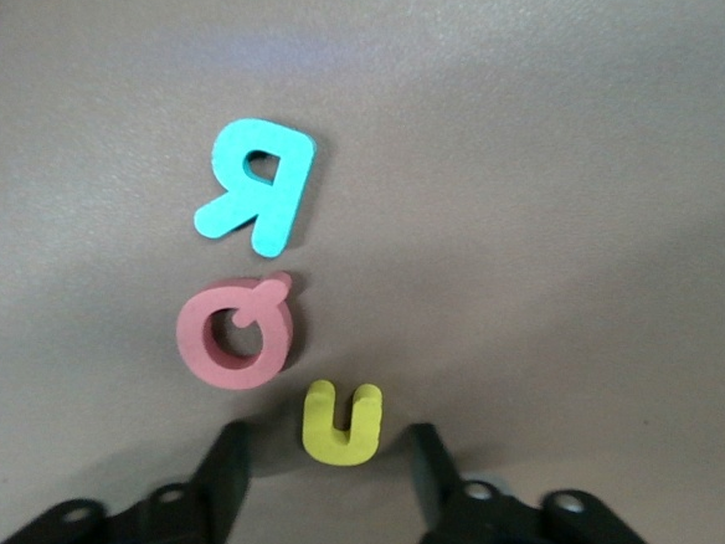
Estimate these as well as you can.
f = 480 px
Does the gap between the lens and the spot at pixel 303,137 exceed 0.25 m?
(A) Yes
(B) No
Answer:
(B)
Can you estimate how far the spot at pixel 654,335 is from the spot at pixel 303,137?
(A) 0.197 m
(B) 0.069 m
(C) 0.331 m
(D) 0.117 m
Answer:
(D)
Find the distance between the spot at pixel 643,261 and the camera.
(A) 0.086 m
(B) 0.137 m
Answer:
(B)
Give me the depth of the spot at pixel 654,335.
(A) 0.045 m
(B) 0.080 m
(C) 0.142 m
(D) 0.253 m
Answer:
(C)
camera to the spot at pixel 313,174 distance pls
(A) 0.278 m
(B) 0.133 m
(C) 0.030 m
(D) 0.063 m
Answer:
(B)
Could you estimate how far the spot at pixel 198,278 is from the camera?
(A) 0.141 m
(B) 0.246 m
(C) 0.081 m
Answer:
(A)
